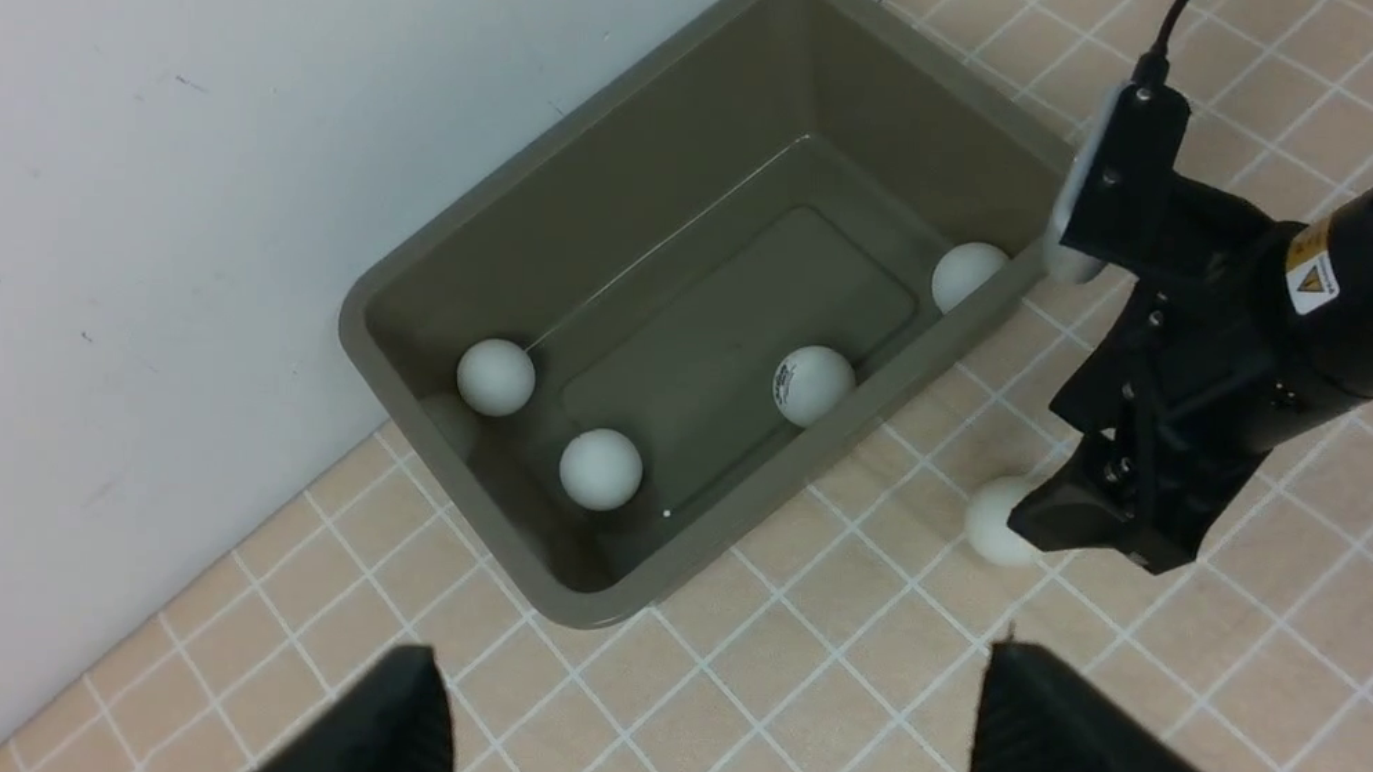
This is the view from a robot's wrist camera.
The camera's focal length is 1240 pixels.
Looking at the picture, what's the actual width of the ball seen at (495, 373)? 3.8 cm
